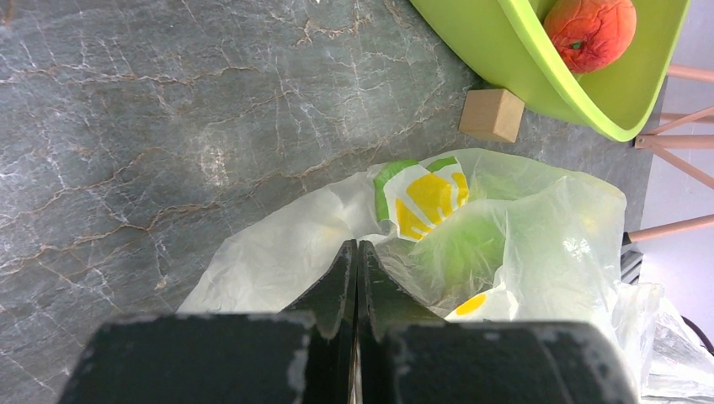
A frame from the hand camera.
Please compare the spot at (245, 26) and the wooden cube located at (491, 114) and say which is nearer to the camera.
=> The spot at (245, 26) is closer to the camera.
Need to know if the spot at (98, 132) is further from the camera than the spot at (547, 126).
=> no
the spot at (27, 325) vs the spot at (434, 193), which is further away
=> The spot at (434, 193) lies farther out.
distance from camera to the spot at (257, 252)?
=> Looks like 6.8 in.
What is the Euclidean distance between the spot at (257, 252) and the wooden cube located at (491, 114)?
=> 6.9 in
